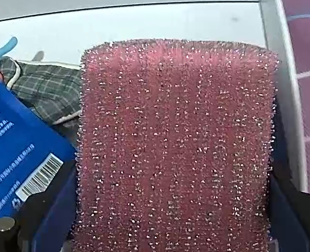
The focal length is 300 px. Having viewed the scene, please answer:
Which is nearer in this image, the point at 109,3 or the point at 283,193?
the point at 283,193

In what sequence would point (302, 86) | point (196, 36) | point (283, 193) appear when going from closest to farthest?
point (283, 193)
point (302, 86)
point (196, 36)

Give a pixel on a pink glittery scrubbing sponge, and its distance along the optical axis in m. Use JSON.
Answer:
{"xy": [176, 163], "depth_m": 0.101}

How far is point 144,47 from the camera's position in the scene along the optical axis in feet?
0.34

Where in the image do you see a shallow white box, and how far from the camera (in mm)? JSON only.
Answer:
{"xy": [279, 14], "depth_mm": 145}

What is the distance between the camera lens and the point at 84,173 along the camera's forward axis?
0.342 feet

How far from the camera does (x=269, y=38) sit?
0.571 feet

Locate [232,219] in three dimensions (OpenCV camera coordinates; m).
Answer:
(0.027, 0.034, 0.099)

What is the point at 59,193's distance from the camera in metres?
0.09

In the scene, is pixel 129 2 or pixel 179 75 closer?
pixel 179 75

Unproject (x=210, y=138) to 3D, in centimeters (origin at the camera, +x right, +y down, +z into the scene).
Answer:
(1.9, 0.4, 10.0)

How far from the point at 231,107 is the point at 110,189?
0.05m

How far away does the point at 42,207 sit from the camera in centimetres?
8.6

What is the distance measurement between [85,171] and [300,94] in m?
0.13

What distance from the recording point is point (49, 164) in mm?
134

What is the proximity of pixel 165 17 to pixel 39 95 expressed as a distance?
102 millimetres

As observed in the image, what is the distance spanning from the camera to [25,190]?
0.13 metres

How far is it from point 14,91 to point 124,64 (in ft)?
0.30

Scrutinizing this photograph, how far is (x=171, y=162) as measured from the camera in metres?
0.10
